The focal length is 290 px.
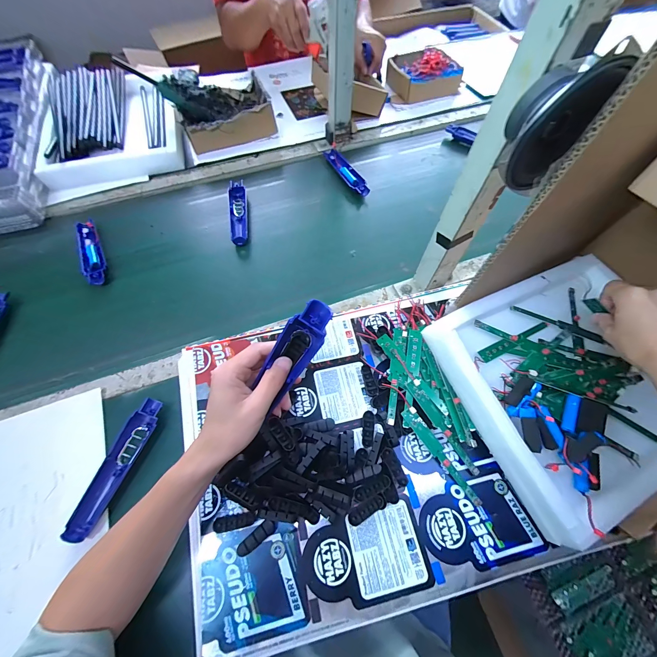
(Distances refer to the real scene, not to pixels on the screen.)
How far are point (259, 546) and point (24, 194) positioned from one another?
76.7 centimetres

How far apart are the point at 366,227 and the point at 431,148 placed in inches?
11.41

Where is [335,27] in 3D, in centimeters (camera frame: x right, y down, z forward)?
(1.2, -53.9, 52.4)

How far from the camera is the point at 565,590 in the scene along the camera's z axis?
1.968 ft

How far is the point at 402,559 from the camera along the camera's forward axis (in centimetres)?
34.4

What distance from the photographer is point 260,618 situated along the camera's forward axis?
1.055ft

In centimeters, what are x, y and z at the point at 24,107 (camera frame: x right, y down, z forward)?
(-69.7, -50.6, 67.2)

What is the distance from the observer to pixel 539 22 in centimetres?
22.8

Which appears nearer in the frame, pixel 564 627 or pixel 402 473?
pixel 402 473

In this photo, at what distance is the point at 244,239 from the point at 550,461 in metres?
0.594

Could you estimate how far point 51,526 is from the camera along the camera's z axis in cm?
36.9

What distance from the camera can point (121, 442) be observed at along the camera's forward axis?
39.9 centimetres

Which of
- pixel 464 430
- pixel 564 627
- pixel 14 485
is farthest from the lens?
pixel 564 627

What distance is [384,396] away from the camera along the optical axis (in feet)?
1.390

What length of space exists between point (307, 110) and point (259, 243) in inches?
17.34

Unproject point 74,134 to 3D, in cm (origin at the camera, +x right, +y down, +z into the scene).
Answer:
(-57.3, -43.9, 66.2)

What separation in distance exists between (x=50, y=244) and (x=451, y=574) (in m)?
0.961

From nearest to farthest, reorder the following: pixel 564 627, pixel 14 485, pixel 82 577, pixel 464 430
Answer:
pixel 82 577 → pixel 464 430 → pixel 14 485 → pixel 564 627

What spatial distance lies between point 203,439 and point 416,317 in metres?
0.349

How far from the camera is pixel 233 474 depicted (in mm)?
382

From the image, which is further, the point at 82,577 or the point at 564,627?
the point at 564,627

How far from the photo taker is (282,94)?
2.643 feet

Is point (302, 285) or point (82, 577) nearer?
point (82, 577)
